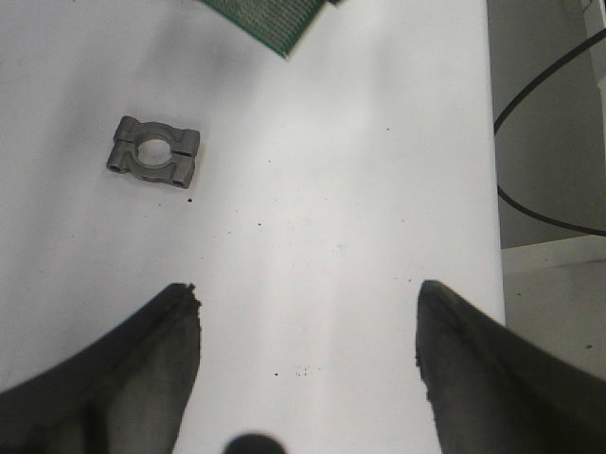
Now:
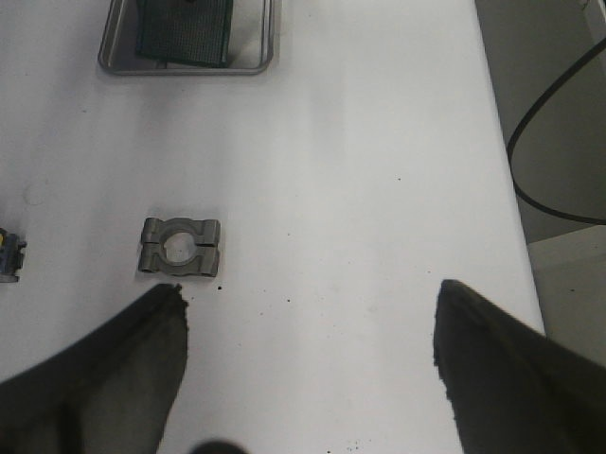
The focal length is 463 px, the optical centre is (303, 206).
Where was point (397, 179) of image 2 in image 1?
[386, 128]
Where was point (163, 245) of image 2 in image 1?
[137, 146]
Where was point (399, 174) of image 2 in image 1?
[388, 124]
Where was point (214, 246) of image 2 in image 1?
[191, 156]
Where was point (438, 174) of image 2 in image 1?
[427, 131]
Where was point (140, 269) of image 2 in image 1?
[109, 165]
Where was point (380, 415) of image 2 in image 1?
[334, 347]
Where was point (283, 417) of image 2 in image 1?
[236, 334]
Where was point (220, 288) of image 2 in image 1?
[190, 200]
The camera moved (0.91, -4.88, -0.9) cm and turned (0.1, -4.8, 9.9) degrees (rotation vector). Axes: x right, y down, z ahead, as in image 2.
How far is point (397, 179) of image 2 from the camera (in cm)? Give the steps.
Same point in image 1: (386, 128)
Lens distortion: small
Without the rotation = (386, 128) rotated by (-0.1, 4.8, -9.9) degrees = (412, 111)
Parallax in y = 111 - 179 = -68 px
Pixels from centre = 111 - 206 = -95 px
Depth = (focal length * move down - pixels from centre * move ahead) / parallax = (463 * (-4.88) - (-95) * (-0.9)) / (-68) = (-2259.44 - 85.5) / (-68) = -2344.94 / (-68) = 34.5 cm
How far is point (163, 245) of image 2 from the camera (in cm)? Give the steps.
Same point in image 1: (137, 146)
Lens distortion: small
Without the rotation = (137, 146) rotated by (-0.1, 4.8, -9.9) degrees = (172, 174)
Parallax in y = 174 - 245 = -71 px
Pixels from centre = 174 - 206 = -32 px
Depth = (focal length * move down - pixels from centre * move ahead) / parallax = (463 * (-4.88) - (-32) * (-0.9)) / (-71) = (-2259.44 - 28.8) / (-71) = -2288.24 / (-71) = 32.2 cm
